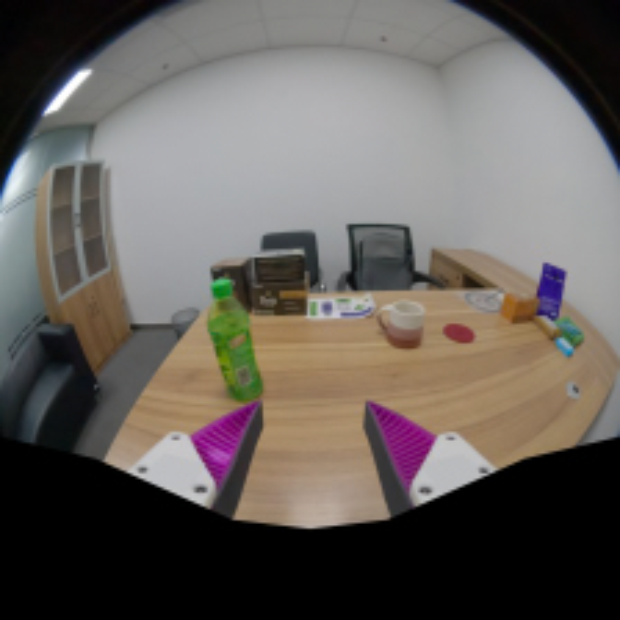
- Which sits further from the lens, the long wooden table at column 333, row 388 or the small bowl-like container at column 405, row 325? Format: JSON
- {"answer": "small bowl-like container"}
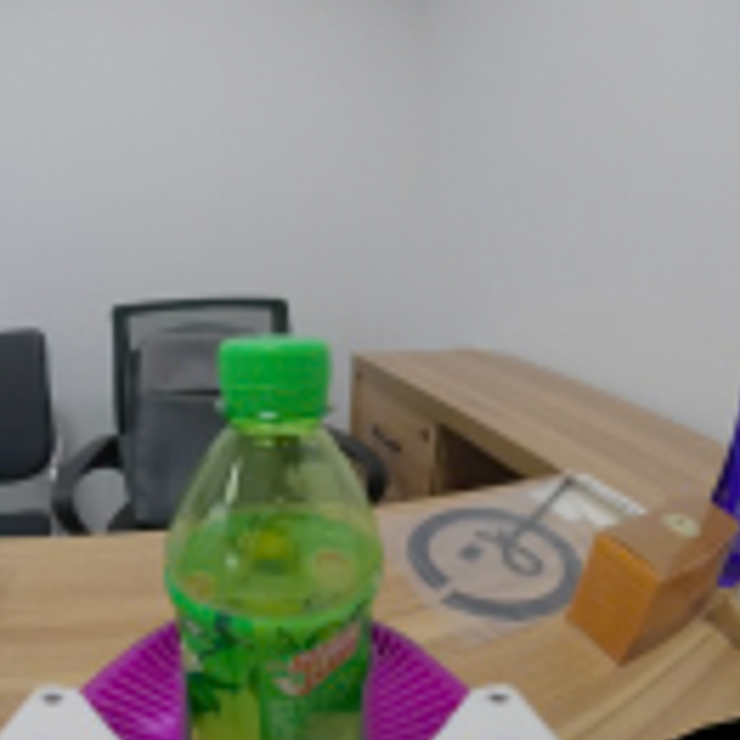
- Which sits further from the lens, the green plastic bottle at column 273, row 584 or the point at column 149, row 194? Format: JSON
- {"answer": "point at column 149, row 194"}
